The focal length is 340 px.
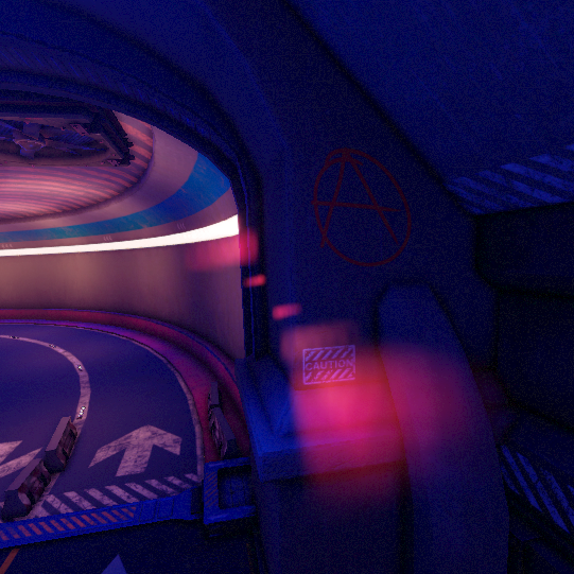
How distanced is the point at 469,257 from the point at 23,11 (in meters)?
9.37

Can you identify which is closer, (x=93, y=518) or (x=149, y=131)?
(x=93, y=518)

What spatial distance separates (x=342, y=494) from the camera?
17.7ft

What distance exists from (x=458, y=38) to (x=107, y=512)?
12153 millimetres

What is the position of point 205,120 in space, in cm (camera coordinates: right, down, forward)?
(-175, -353, 720)

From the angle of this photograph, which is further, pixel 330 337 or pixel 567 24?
pixel 330 337

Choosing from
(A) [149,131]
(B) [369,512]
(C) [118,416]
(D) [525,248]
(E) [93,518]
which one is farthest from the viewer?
(C) [118,416]

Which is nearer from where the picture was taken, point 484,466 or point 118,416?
point 484,466

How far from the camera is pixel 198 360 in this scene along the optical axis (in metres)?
21.7

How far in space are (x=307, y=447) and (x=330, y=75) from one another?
548 cm

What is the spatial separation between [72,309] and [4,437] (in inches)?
1095

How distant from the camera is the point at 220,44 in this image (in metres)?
5.10

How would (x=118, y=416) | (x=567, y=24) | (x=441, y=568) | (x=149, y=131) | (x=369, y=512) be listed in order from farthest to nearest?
1. (x=118, y=416)
2. (x=149, y=131)
3. (x=369, y=512)
4. (x=441, y=568)
5. (x=567, y=24)

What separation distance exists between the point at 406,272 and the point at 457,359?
1.55 metres

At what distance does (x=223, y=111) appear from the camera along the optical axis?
7101 millimetres

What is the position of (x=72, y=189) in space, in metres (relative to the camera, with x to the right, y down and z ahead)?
(-15.55, -7.05, 23.89)

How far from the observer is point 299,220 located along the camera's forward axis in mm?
5261

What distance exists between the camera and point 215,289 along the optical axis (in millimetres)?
19237

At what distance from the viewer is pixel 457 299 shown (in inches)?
238

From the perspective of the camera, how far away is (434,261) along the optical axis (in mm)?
5871

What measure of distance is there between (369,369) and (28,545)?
945cm

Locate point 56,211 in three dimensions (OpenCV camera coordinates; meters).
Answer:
(-22.08, -7.19, 31.46)

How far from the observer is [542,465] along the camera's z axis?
503 cm
